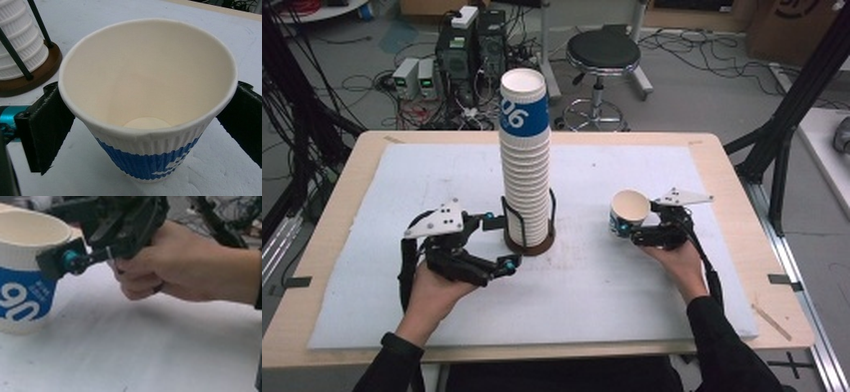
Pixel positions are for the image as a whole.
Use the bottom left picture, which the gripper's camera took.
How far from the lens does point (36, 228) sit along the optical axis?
0.360 m

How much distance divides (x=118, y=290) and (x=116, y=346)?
0.111 m

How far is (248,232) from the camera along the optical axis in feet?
9.258

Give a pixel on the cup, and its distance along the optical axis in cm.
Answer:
(21, 277), 32.2 cm

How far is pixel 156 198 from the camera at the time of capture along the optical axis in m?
0.341

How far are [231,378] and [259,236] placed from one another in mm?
2560

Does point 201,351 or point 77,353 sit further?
point 201,351

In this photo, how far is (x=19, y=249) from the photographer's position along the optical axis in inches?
12.07

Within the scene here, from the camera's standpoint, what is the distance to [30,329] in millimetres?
361

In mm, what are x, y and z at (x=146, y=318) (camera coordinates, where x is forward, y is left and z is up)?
(432, -15, -26)

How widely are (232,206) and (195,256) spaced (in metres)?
2.727

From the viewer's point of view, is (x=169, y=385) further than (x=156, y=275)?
No

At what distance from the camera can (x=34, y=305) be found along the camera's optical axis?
34.4 cm

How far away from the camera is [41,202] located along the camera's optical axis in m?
1.999

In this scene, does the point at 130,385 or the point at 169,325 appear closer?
the point at 130,385

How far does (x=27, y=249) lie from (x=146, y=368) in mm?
145

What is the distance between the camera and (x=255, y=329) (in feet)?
1.514

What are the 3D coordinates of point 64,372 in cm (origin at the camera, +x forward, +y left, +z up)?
(32.6, 5.5, -6.5)
